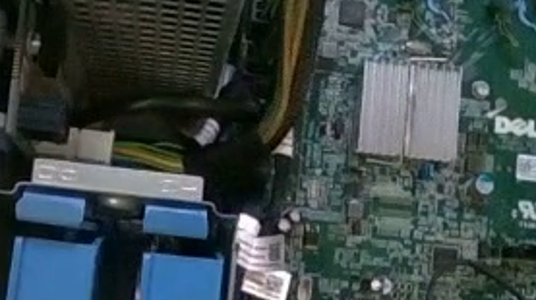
If this image were displayed mirrored, would the square finned silver heatsink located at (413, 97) show up on the left or right half?
(A) left
(B) right
Answer: (A)
Where would the square finned silver heatsink land, top or bottom, once the image is given a quarter-turn clockwise?
(A) bottom
(B) top
Answer: (A)
